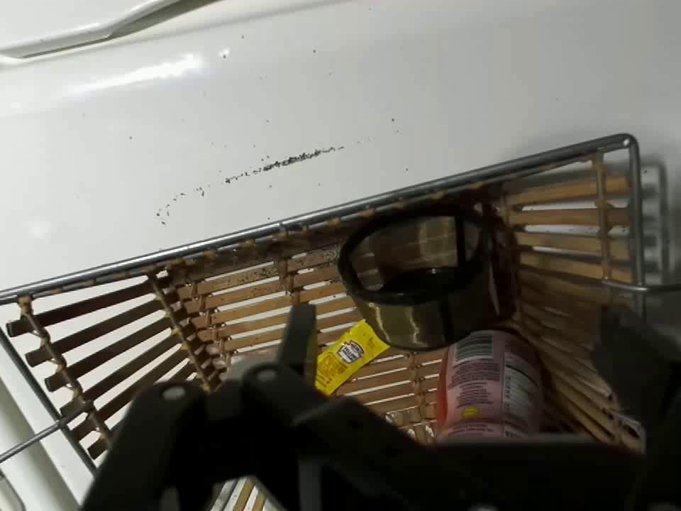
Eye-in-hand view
1. Guess how far the dark round cup seen at (394, 319) is from the lens. (Unit: centimeters) Answer in a sentence.
Its depth is about 28.4 centimetres.
2. What is the depth value of the yellow packet seen at (348, 356)? (Unit: centimeters) Answer in a sentence.
I'd estimate 38.1 centimetres.
3. Depth estimate for the spot at (103, 174), please. (Unit: centimeters) Answer in a sentence.
I'd estimate 34.0 centimetres.
4. Quick sanity check: the spot at (43, 267) more than 20 centimetres out from the camera? (yes/no)
yes
5. i need the depth for the spot at (540, 260)
(Unit: centimeters) Answer in a sentence.
Its depth is about 31.4 centimetres.
6. Which one is farther, camera-wise: the spot at (56, 108) or the spot at (619, 357)? Answer in a sentence.
The spot at (56, 108) is further.
7. How far into the scene is the spot at (199, 23), counting from the camera? (Unit: centimeters) Answer in a sentence.
I'd say 30.2 centimetres.
